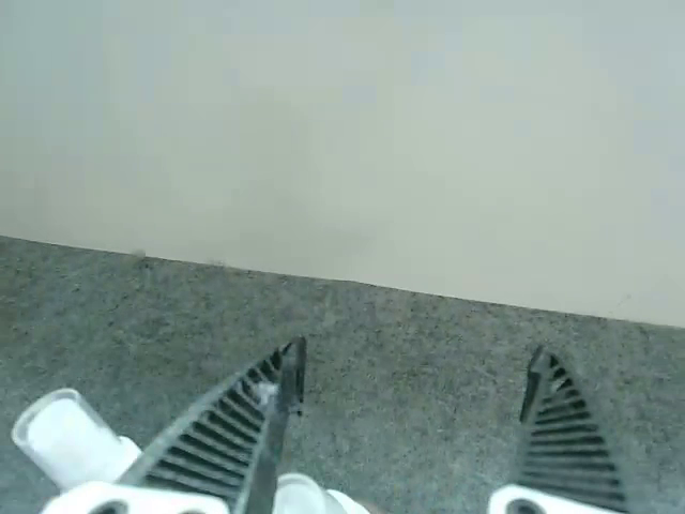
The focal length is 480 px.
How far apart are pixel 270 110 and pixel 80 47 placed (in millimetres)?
110

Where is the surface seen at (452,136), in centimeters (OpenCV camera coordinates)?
(5.3, -6.5, 26.1)

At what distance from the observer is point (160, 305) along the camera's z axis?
34.0cm

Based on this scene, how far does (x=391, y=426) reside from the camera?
274mm

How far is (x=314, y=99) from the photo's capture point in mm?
261

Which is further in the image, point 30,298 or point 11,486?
point 30,298

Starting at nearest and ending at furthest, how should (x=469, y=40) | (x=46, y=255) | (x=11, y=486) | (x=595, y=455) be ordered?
(x=595, y=455)
(x=469, y=40)
(x=11, y=486)
(x=46, y=255)

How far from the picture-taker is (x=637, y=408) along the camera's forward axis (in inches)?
11.00

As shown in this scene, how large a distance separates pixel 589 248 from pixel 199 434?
268 mm

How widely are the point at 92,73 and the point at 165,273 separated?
0.475ft

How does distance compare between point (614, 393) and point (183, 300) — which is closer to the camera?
point (614, 393)

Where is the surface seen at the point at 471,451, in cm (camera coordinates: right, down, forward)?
(6.4, 10.5, 26.3)

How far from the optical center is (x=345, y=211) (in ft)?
1.017

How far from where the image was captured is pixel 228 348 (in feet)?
1.027

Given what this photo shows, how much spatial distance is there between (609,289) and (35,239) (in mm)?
427

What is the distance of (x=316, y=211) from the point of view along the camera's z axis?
1.033ft

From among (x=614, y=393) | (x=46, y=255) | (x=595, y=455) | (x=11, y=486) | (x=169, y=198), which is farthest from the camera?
(x=46, y=255)

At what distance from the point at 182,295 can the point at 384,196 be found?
0.164 metres

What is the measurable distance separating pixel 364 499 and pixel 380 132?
0.194m

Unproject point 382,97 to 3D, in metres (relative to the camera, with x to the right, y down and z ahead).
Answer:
(0.015, -0.084, 0.253)

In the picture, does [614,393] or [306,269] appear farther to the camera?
[306,269]

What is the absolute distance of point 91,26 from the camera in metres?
0.258

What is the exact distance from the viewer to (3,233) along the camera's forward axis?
0.393 m
